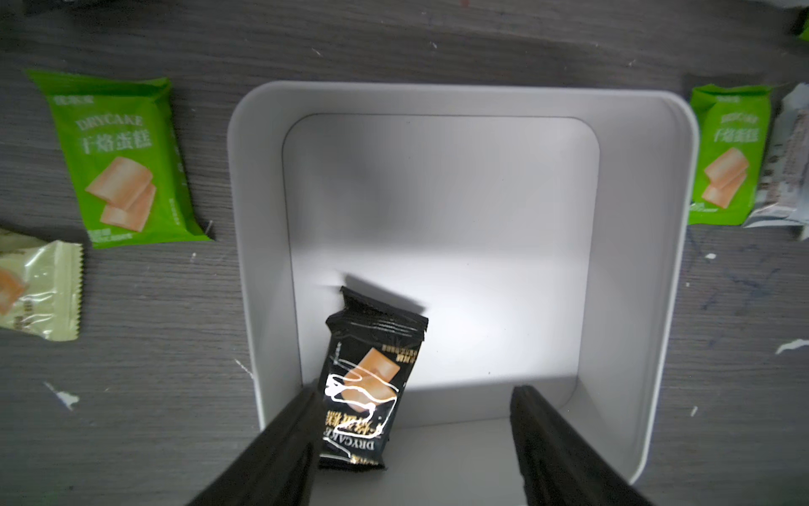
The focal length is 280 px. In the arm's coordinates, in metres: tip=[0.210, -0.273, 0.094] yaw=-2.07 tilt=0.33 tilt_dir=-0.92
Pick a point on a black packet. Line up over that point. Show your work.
Black packet: pixel (367, 384)
Spot straight below the gripper: (394, 332)
Gap right in the picture ~ -0.015 m
Gap up in the picture ~ -0.023 m
Picture right, in the arm's axes = (cos(yaw), sin(yaw)) = (cos(-2.07), sin(-2.07)) = (-0.479, -0.878)
Picture up, in the arm's axes = (-sin(yaw), cos(yaw)) = (0.878, -0.479)
Move = gap right * picture right + gap up * picture up = -0.015 * (-0.479, -0.878) + (-0.023) * (0.878, -0.479) = (-0.013, 0.024) m
Goal = tip + move = (0.210, -0.273) + (-0.013, 0.024) = (0.197, -0.249) m
Distance to move = sqrt((-0.013)**2 + 0.024**2) = 0.027 m
Lined up before the move (within 0.02 m)? 0.027 >= 0.02, so no
